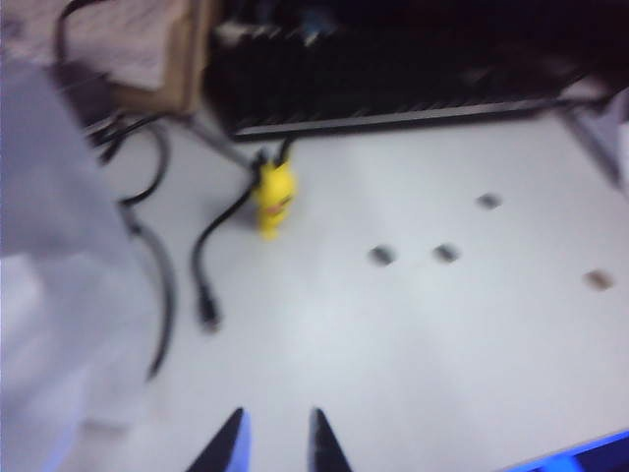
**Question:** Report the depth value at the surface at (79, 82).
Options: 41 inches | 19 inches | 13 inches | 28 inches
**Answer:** 13 inches

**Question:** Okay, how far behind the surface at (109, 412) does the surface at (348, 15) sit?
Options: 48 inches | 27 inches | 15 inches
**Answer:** 15 inches

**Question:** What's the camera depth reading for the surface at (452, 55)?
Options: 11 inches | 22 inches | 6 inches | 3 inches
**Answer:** 22 inches

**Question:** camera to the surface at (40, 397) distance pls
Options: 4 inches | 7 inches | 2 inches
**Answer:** 7 inches

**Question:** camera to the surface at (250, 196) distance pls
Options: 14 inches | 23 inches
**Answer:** 14 inches

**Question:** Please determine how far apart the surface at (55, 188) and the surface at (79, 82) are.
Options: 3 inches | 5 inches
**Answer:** 5 inches

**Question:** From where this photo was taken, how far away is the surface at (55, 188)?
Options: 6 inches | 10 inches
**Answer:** 10 inches

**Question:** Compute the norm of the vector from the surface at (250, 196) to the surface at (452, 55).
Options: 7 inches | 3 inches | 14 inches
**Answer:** 14 inches

